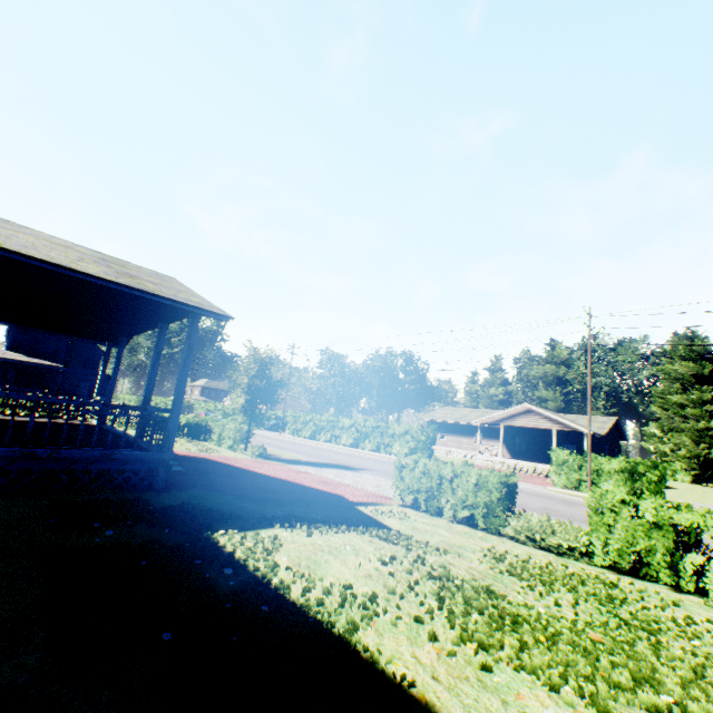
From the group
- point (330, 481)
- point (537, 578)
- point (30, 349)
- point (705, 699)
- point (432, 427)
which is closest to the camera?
point (705, 699)

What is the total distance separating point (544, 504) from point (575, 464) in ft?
28.1

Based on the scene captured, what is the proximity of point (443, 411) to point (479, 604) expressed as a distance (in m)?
48.0

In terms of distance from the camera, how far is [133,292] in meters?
7.45

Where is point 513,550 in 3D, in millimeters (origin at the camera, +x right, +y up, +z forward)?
(3972, -4933, 9047)

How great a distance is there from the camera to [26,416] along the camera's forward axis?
13922 millimetres

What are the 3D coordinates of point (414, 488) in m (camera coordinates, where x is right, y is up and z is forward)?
(2.07, -4.66, 12.59)

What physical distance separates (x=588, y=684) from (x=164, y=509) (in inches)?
255

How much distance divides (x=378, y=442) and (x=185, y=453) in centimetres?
2415

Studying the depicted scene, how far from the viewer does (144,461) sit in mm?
7957

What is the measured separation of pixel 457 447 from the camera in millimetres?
45500

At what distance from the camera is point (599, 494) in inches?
379

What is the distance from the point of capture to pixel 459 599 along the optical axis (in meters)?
4.25

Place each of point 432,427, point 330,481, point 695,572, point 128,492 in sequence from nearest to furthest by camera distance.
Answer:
point 128,492 → point 695,572 → point 330,481 → point 432,427

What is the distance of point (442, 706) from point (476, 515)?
29.6ft

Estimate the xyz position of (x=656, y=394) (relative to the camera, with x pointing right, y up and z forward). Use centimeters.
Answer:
(5743, -735, 6819)

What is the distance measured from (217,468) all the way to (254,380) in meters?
8.65

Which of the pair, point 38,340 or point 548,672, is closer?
point 548,672

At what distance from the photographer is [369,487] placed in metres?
16.0

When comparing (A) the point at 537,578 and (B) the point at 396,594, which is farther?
(A) the point at 537,578

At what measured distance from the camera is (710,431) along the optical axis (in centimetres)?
4809

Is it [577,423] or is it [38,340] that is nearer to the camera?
[577,423]

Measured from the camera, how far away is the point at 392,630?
3586 millimetres
